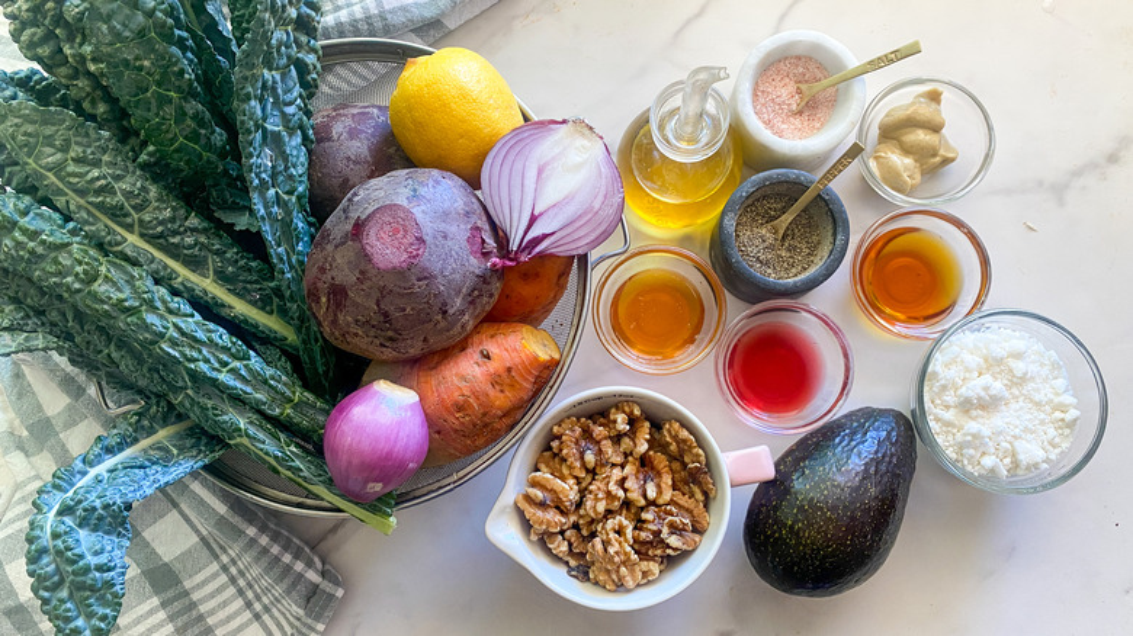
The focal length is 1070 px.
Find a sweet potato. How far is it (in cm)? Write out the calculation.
Location: (475, 385)
Endpoints: (424, 413), (557, 344)
Size in the image = sqrt((557 - 424)**2 + (413 - 344)**2) = 150 px
Physical size ~ 7.3 cm
Depth = focal length * physical size / size in the image = 1070 * 7.3 / 150 = 52.1 cm
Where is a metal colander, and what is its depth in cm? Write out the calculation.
Location: (565, 321)
Endpoints: (400, 504), (417, 47)
Size in the image = sqrt((417 - 400)**2 + (504 - 47)**2) = 457 px
Physical size ~ 24.9 cm
Depth = focal length * physical size / size in the image = 1070 * 24.9 / 457 = 58.3 cm
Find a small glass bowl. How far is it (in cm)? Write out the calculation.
Location: (1078, 384)
Endpoints: (921, 363), (1104, 430)
Size in the image = sqrt((1104 - 921)**2 + (430 - 363)**2) = 195 px
Physical size ~ 10.9 cm
Depth = focal length * physical size / size in the image = 1070 * 10.9 / 195 = 59.8 cm
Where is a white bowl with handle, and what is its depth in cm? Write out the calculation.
Location: (677, 567)
Endpoints: (488, 537), (773, 459)
Size in the image = sqrt((773 - 488)**2 + (537 - 459)**2) = 295 px
Physical size ~ 15.1 cm
Depth = focal length * physical size / size in the image = 1070 * 15.1 / 295 = 54.8 cm
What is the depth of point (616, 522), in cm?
54.9
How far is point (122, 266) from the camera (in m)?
0.500
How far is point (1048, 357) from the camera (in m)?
0.594
